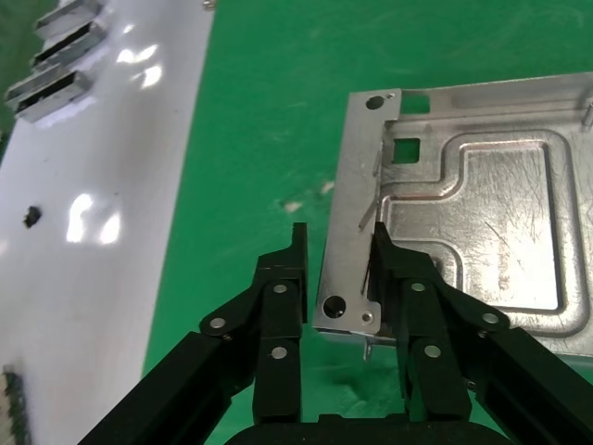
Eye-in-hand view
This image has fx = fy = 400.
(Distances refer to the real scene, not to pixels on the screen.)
- What distance is there between the point at (126,116) and the point at (91,120)?
- 6.8 centimeters.
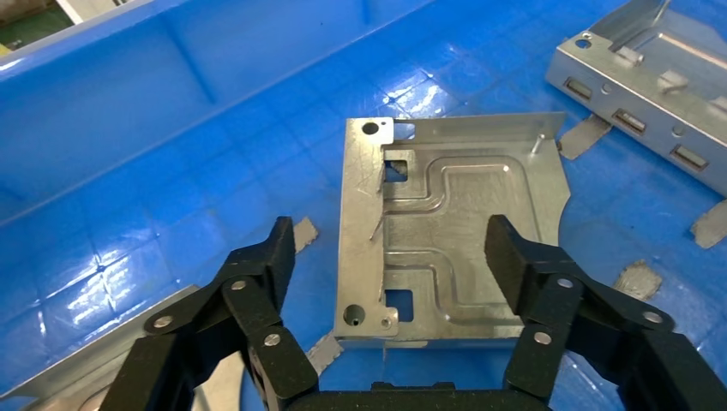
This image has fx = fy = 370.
- What distance is there between the point at (475,34) and the point at (510,42)?
- 3.6 centimeters.
